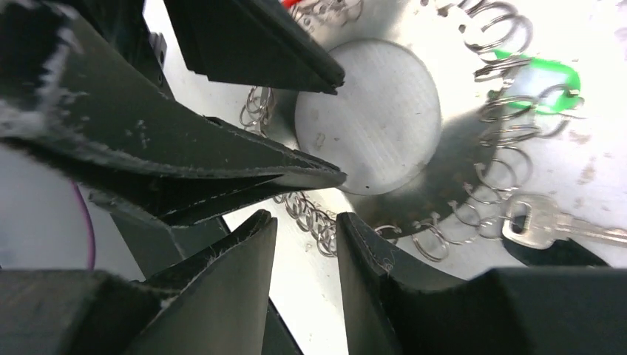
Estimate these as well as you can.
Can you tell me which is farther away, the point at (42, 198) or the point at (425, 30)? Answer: point at (42, 198)
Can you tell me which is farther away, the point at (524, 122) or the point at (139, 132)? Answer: point at (524, 122)
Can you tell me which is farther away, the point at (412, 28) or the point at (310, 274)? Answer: point at (310, 274)
